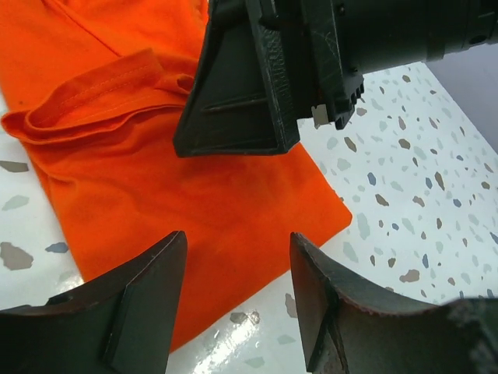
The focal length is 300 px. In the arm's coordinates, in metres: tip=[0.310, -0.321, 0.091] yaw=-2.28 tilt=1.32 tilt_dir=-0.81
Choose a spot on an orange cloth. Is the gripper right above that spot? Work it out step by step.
Orange cloth: pixel (97, 74)
Where the gripper would land: (202, 265)
Gap right in the image ≈ -0.088 m
Gap up in the image ≈ 0.118 m
Image right, in the arm's axes = (cos(yaw), sin(yaw)) = (cos(-2.28), sin(-2.28)) = (-0.651, -0.759)
Image up, in the arm's axes = (-sin(yaw), cos(yaw)) = (0.759, -0.651)
Move = gap right × image right + gap up × image up = -0.088 × (-0.651, -0.759) + 0.118 × (0.759, -0.651) = (0.147, -0.010) m
New position = tip + move = (0.310, -0.321) + (0.147, -0.010) = (0.457, -0.331) m
Length of the move = √(0.147² + (-0.010)²) = 0.147 m
Lined up (within 0.02 m)? 0.147 ≥ 0.02, so no
